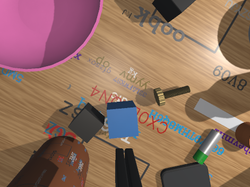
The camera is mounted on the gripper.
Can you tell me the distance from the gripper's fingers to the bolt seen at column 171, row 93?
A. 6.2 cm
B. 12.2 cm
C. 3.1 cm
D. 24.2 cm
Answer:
B.
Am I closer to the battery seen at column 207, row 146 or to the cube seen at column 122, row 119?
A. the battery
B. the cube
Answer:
B.
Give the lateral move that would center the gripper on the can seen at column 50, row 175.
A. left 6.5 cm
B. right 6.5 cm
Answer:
A.
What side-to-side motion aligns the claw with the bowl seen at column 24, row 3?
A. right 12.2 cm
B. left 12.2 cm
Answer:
B.
